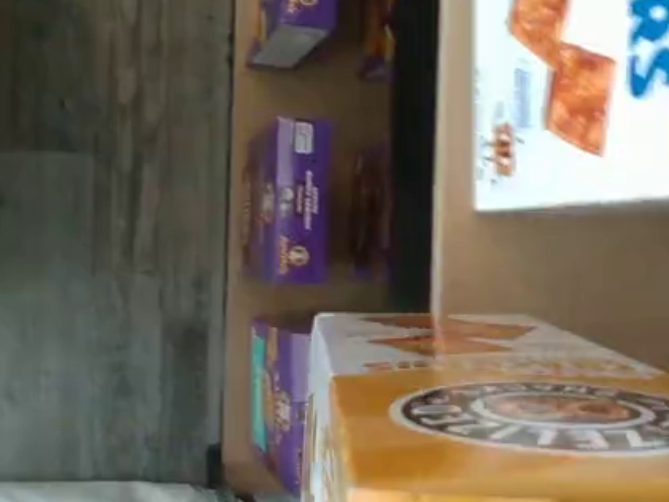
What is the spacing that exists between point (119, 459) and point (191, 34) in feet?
1.53

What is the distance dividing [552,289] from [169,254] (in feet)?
2.41

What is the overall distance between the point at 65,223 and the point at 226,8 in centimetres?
29.1

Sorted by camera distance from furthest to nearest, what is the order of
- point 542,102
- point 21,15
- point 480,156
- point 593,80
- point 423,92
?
point 21,15, point 423,92, point 480,156, point 542,102, point 593,80

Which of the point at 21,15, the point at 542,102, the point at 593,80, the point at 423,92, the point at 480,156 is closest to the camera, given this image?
the point at 593,80

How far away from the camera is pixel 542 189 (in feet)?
0.97

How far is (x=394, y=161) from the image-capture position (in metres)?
0.41

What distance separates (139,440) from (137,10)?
462 millimetres

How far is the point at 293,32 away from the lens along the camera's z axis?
0.82 meters

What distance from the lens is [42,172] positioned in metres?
1.01

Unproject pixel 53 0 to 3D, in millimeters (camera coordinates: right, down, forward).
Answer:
(-295, -262, 1019)

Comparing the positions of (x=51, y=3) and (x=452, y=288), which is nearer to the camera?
(x=452, y=288)

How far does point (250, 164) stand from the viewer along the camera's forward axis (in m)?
0.93

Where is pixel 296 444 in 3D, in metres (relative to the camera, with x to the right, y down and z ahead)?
(-0.032, 0.163, 0.810)

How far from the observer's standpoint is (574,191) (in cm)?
27.5

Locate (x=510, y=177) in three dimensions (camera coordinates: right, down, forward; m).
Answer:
(0.059, -0.025, 0.320)

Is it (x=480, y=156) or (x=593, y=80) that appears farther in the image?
(x=480, y=156)

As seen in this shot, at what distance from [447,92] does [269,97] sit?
0.66 m

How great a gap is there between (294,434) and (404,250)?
1.491ft

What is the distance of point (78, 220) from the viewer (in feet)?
3.36

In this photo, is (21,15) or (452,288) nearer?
(452,288)

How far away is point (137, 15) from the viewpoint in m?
1.04

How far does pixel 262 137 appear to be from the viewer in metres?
0.86
